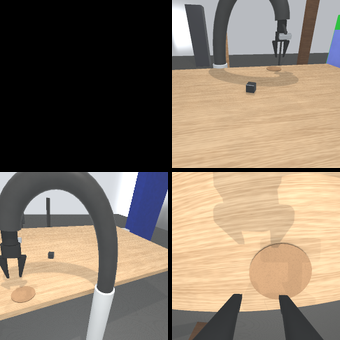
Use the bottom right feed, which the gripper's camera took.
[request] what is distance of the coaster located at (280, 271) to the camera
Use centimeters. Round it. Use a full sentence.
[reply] The coaster located at (280, 271) has a depth from the camera of 20cm.
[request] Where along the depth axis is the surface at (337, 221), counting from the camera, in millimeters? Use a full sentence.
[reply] The distance between the lens and the surface at (337, 221) is 168mm.
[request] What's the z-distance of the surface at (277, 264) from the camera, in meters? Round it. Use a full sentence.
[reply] The surface at (277, 264) sits 0.19m from the camera.
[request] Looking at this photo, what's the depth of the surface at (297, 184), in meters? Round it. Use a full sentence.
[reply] The z-distance from the camera to the surface at (297, 184) is 0.16m.
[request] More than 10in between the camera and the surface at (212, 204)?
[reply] no
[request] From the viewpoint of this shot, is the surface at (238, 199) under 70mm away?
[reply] no
